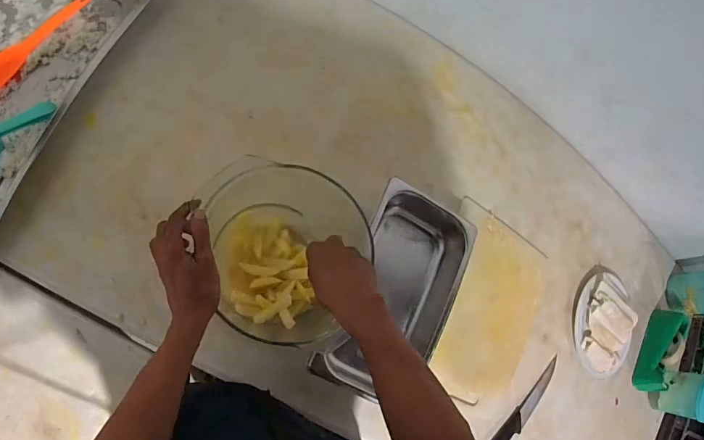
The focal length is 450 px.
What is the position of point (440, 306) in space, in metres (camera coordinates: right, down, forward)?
(0.153, 0.138, 0.736)

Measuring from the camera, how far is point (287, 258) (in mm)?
633

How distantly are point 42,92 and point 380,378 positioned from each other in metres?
0.68

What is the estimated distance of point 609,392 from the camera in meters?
0.89

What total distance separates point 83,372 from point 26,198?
11.46 inches

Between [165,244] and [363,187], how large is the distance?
1.234 ft

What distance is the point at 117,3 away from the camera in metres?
0.66

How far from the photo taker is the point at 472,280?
0.79m

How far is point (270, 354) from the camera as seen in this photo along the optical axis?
25.42 inches

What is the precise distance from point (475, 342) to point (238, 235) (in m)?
0.47

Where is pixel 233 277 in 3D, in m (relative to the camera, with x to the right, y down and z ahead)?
(-0.170, 0.082, 0.625)

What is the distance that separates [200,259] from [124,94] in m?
0.37

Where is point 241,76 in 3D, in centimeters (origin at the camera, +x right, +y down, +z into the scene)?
(-17.5, -25.0, 72.6)

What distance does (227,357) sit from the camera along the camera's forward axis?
59.7cm

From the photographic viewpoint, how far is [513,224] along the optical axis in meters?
0.85

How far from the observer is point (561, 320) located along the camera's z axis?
85.8cm

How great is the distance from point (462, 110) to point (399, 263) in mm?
338

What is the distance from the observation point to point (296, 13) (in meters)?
0.77
